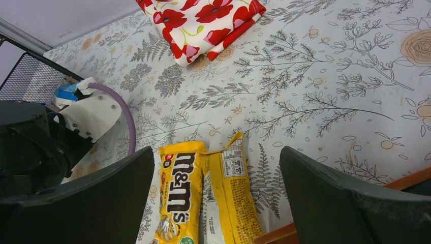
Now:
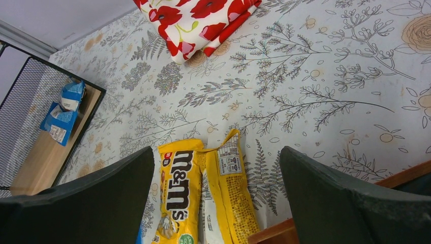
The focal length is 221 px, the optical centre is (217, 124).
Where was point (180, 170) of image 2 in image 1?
[182, 171]
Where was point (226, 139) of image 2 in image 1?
[231, 142]
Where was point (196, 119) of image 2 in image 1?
[198, 121]
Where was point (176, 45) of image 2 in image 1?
[180, 48]
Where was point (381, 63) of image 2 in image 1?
[382, 73]
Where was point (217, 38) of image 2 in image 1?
[221, 43]
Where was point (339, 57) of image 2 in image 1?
[341, 67]
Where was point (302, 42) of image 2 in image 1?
[305, 51]
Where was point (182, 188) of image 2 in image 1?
[184, 190]
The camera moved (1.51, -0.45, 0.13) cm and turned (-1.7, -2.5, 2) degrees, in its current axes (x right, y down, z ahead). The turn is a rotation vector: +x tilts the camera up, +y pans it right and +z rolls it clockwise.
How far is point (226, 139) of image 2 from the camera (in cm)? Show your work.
In image 1: (231, 142)
Lens distortion: small
Corrected for the turn = (231, 142) rotated by (1.7, 2.5, -2) degrees = (241, 135)
Parallax in x = 241 - 226 = 15 px
Pixels from centre = 241 - 217 = 24 px
Depth = (focal length · move right - pixels from centre · move ahead) / parallax = (221 · 1.51 - 24 · 0.13) / 15 = (333.71 - 3.12) / 15 = 330.59 / 15 = 22.0 cm
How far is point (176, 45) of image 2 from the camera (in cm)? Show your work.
In image 1: (180, 48)
Lens distortion: small
Corrected for the turn = (180, 48) rotated by (1.7, 2.5, -2) degrees = (187, 42)
Parallax in x = 187 - 176 = 11 px
Pixels from centre = 187 - 217 = -30 px
Depth = (focal length · move right - pixels from centre · move ahead) / parallax = (221 · 1.51 - (-30) · 0.13) / 11 = (333.71 - (-3.9)) / 11 = 337.61 / 11 = 30.7 cm
